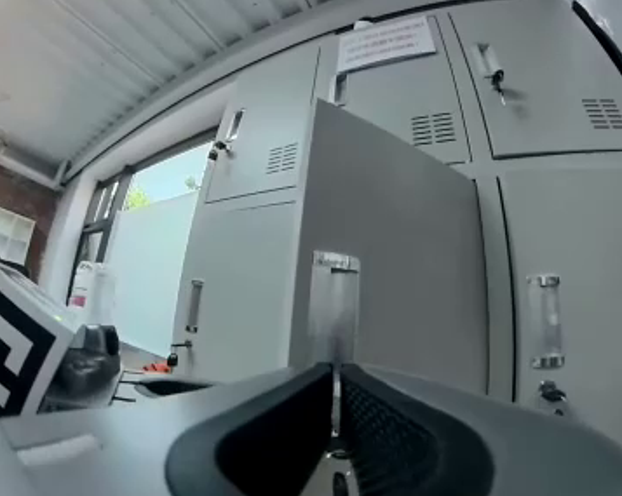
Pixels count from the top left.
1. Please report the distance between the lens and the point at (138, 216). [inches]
92.5 in
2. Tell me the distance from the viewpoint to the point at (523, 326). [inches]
9.7 in
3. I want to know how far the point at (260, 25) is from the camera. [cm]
139.4 cm
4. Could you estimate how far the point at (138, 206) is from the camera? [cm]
241.6 cm
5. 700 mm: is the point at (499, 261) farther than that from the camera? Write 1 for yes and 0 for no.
0
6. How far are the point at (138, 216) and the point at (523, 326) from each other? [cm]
288.1 cm
